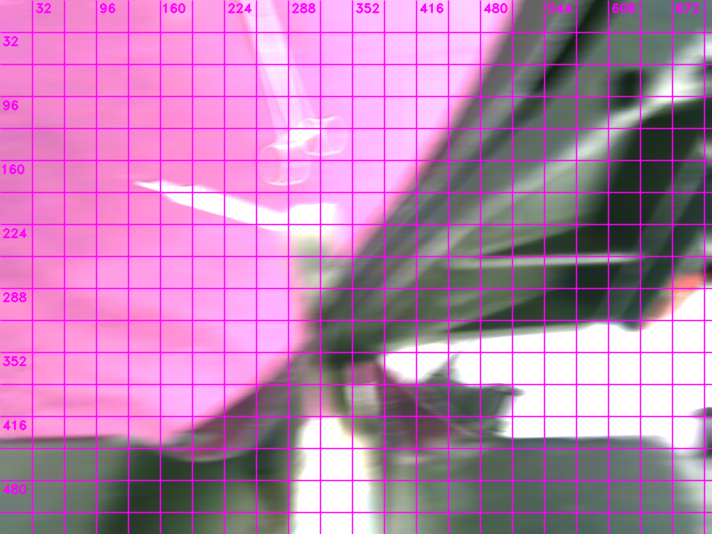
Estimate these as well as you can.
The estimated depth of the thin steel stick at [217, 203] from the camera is 27 cm.
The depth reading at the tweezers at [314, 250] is 9 cm.
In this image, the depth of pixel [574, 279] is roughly 12 cm.
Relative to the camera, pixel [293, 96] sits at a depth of 29 cm.
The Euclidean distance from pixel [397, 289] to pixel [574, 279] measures 6 cm.
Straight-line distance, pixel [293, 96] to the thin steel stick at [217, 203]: 9 cm.
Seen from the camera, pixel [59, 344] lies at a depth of 21 cm.
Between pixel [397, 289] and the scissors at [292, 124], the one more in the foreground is pixel [397, 289].
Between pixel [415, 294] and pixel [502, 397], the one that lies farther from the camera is pixel [502, 397].
